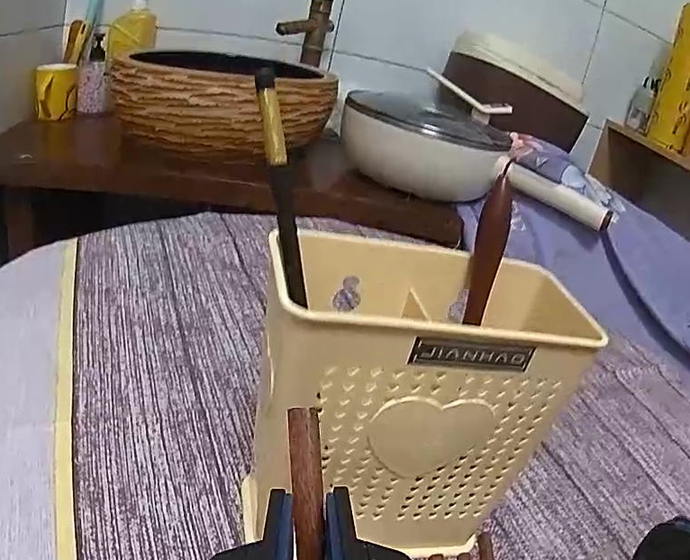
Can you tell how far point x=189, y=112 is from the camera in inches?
Approx. 29.6 inches
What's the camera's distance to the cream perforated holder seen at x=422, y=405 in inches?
Approx. 8.5 inches
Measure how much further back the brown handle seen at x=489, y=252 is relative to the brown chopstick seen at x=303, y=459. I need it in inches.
Approx. 5.2 inches
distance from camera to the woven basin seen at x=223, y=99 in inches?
Approx. 29.3 inches
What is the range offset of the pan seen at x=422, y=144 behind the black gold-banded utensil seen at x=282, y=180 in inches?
Approx. 22.1 inches
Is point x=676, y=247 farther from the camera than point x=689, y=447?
Yes
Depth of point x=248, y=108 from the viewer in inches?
Approx. 30.0 inches
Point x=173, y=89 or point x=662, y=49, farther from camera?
Point x=662, y=49
